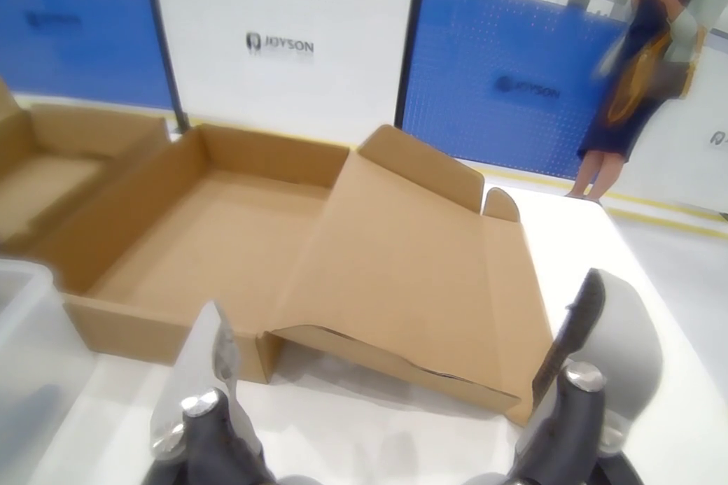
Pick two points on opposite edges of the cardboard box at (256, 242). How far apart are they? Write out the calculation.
True span ~ 49.3 cm
Endpoints: (73, 213), (538, 288)
Span in the image = sqrt((538 - 73)**2 + (288 - 213)**2) = 471 px
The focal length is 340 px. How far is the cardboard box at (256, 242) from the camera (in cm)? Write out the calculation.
Distance = focal length * true span / span in the image = 340 * 49.3 / 471 = 35.6 cm
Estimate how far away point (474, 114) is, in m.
2.144
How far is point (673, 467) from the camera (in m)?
0.279
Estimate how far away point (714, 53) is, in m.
1.829
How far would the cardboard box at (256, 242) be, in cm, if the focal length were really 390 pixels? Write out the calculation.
Distance = focal length * true span / span in the image = 390 * 49.3 / 471 = 40.8 cm
